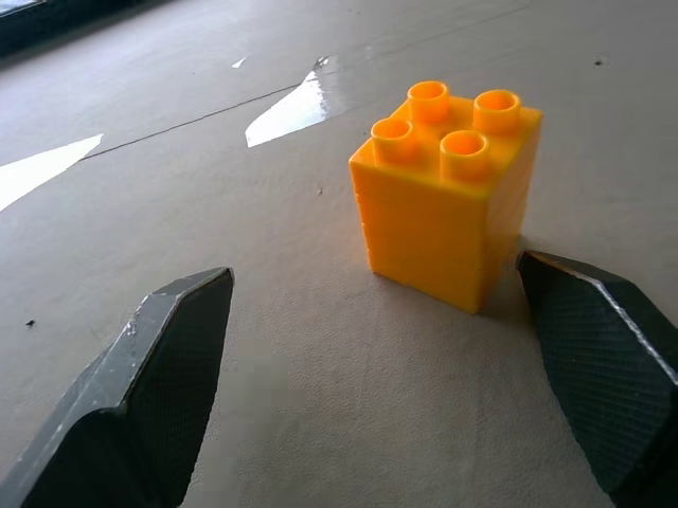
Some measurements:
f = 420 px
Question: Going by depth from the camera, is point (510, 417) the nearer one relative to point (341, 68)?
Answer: Yes.

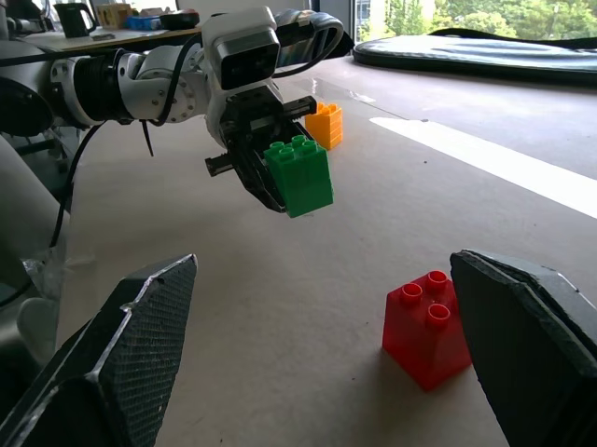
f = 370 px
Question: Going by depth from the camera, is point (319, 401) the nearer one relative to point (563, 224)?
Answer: Yes.

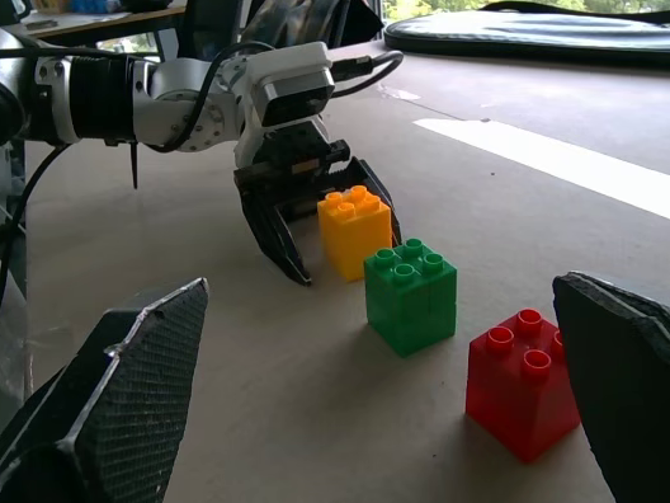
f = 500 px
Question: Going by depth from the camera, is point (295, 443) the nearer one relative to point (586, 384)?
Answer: No.

